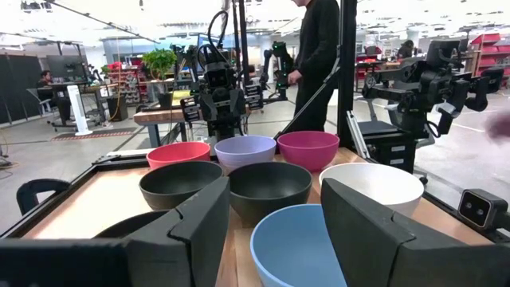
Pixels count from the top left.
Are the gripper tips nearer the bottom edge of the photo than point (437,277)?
No.
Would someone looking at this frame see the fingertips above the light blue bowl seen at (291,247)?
Yes.
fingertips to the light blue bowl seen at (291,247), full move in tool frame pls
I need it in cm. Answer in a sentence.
That's 3.4cm right, 18.0cm down and 17.0cm forward.
